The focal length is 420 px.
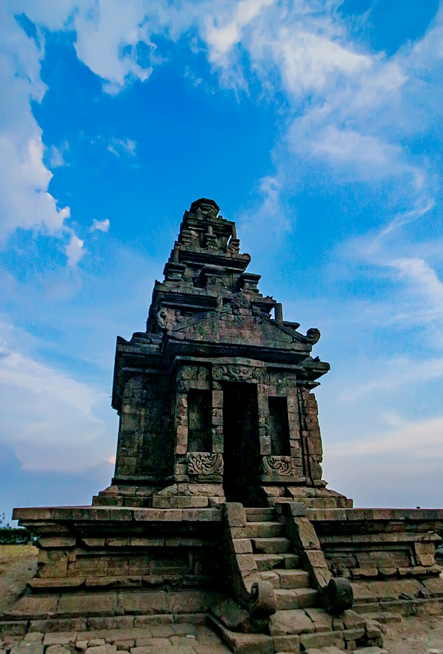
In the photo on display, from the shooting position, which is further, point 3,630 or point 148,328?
point 148,328

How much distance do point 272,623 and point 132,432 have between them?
6540 mm

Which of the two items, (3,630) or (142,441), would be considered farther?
(142,441)

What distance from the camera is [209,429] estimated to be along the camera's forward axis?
10.2 meters

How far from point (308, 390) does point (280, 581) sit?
6447 mm

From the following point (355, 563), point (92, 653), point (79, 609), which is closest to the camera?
point (92, 653)

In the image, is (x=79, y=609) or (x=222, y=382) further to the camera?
(x=222, y=382)

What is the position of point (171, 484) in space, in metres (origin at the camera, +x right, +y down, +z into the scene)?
(-1.14, 3.55, 9.36)

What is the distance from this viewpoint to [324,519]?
7.90 m

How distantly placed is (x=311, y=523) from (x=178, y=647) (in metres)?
3.36

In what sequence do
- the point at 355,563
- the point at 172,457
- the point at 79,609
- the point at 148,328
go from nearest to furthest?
the point at 79,609 < the point at 355,563 < the point at 172,457 < the point at 148,328

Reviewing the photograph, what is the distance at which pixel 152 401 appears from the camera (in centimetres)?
1173

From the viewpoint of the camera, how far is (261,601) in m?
5.56

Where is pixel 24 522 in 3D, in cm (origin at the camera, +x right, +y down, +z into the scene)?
(-323, 323, 683)

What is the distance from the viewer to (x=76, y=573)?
6.86 meters

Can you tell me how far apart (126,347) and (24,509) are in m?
5.36

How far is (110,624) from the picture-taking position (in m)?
6.20

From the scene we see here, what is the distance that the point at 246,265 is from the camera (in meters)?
17.1

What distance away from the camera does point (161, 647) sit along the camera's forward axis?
18.1 feet

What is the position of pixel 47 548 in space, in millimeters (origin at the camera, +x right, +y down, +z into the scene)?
(-2886, 3680, 6875)

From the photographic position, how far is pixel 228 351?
1087cm

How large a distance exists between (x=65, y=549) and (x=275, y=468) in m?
4.92

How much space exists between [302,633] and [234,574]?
139 centimetres
